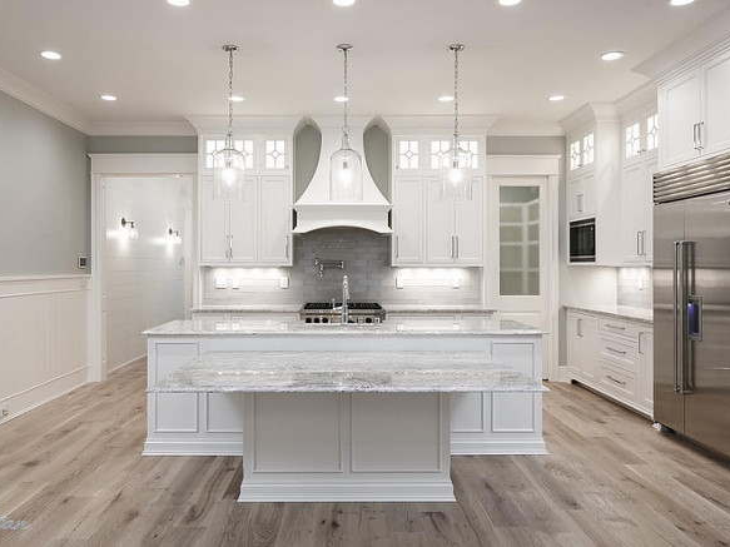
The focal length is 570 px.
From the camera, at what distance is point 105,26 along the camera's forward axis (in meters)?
3.67

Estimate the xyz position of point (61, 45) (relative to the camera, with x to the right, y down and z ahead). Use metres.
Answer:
(-2.15, -1.62, 3.98)

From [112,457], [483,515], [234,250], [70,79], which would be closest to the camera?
[483,515]

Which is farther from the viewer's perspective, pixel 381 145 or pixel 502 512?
pixel 381 145

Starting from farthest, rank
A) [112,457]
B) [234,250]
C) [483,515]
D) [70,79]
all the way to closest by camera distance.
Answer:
[234,250]
[70,79]
[112,457]
[483,515]

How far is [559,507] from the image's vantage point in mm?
3015

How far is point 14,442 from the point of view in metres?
4.00

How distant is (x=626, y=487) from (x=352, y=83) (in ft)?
11.9

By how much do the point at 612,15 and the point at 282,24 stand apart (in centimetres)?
208

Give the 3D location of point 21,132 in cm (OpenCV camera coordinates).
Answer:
(-296, -122, 482)

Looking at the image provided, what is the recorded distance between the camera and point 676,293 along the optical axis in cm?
404

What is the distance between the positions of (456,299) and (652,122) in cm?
255

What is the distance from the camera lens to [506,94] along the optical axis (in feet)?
17.3

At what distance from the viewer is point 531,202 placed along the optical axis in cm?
653

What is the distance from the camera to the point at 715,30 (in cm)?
373

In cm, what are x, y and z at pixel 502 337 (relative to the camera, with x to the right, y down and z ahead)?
(93, 43, 388)

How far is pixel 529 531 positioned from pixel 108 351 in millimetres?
5361

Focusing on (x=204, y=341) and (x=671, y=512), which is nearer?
(x=671, y=512)

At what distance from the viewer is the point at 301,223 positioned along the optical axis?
5.70 meters

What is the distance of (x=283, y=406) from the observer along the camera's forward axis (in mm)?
3061

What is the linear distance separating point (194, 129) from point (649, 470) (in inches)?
206

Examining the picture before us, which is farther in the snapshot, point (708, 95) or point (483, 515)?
point (708, 95)

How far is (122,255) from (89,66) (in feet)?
9.73
